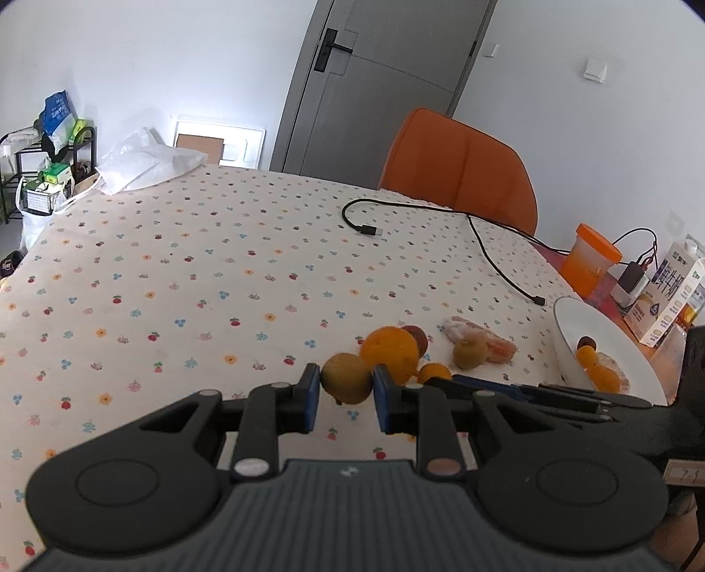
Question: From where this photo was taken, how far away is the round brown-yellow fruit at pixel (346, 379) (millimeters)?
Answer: 137 millimeters

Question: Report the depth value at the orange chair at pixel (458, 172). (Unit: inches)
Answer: 29.9 inches

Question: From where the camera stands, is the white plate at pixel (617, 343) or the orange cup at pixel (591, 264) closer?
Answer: the white plate

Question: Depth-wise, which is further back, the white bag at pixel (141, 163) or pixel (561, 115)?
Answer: pixel (561, 115)

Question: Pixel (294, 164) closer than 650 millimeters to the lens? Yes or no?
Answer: no

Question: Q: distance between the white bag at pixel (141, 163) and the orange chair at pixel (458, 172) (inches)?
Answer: 28.0 inches

